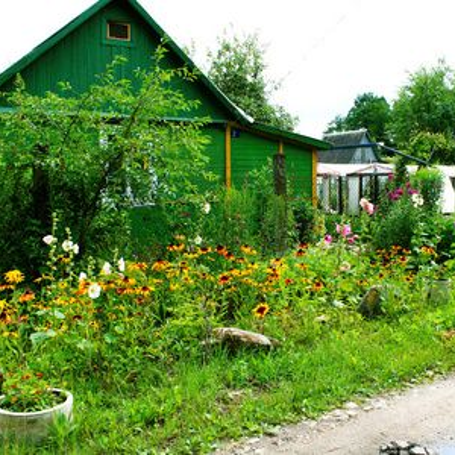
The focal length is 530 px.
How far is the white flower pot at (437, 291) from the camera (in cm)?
576.0
